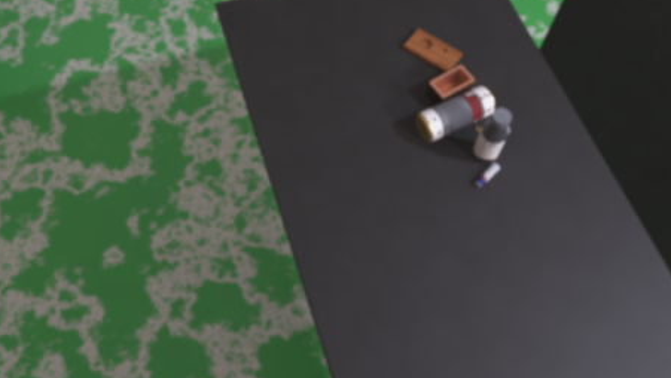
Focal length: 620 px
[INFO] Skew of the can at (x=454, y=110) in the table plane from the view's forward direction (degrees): 60
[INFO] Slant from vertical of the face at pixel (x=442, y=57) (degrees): 89
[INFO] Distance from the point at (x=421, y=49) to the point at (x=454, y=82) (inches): 4
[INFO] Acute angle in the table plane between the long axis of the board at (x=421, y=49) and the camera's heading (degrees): 55
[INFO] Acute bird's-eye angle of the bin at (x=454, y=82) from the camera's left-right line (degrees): 33
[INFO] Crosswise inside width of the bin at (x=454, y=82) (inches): 1
